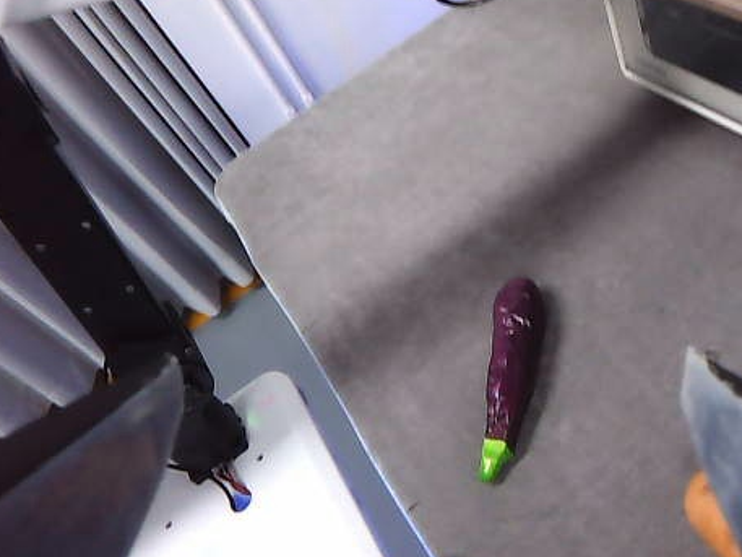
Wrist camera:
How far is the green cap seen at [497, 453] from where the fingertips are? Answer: 2.9 centimeters
